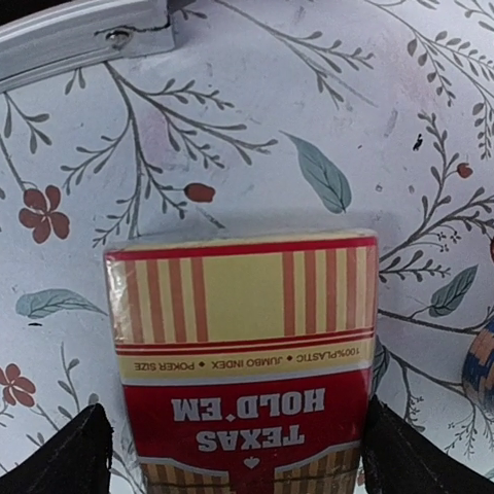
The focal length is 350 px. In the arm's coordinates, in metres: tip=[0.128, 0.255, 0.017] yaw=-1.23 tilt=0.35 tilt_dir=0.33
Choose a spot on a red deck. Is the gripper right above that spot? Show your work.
Red deck: at (242, 341)
Where the gripper would land: (233, 424)
Error right in the picture: about 0.003 m
Error up in the picture: about 0.032 m
Picture right, in the arm's axes = (cos(yaw), sin(yaw)) = (cos(-1.23), sin(-1.23)) = (0.334, -0.942)
Picture up, in the arm's axes = (-sin(yaw), cos(yaw)) = (0.942, 0.334)
Move = error right * picture right + error up * picture up = 0.003 * (0.334, -0.942) + 0.032 * (0.942, 0.334) = (0.031, 0.008) m
Target = tip + move = (0.128, 0.255) + (0.031, 0.008) = (0.159, 0.263) m
Length of the move = sqrt(0.031^2 + 0.008^2) = 0.032 m
Lined up (within 0.02 m)? 0.032 >= 0.02, so no
